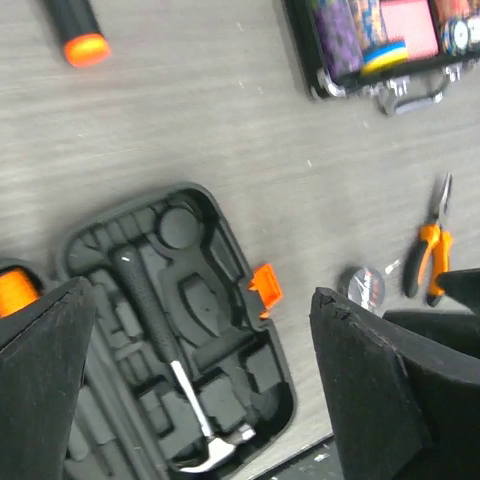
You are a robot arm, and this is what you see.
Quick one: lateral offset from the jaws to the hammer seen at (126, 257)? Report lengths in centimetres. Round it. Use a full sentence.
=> The TCP must translate sideways to align with the hammer seen at (126, 257), by 6 cm to the left.
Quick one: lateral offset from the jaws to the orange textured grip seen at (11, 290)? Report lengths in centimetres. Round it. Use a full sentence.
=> The TCP must translate sideways to align with the orange textured grip seen at (11, 290), by 14 cm to the left.
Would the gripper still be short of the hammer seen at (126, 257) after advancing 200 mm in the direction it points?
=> Nope.
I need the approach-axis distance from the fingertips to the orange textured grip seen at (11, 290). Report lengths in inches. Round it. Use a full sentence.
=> The forward distance from the fingertips along the gripper's axis to the orange textured grip seen at (11, 290) is 3 in.
